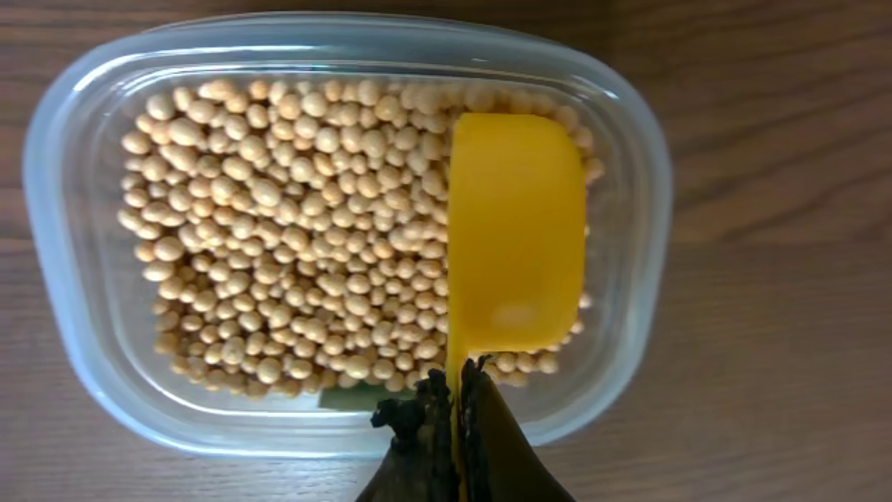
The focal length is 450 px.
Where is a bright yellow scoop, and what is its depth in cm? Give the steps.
Location: (516, 169)
Endpoints: (515, 351), (517, 115)
Size in pixels = √((517 - 515)² + (351 - 115)²) = 236 px
True size ≈ 5.6 cm
Distance = focal length × true size / size in pixels = 450 × 5.6 / 236 = 10.7 cm
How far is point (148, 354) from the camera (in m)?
0.133
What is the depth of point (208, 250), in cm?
13.6
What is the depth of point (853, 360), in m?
0.229
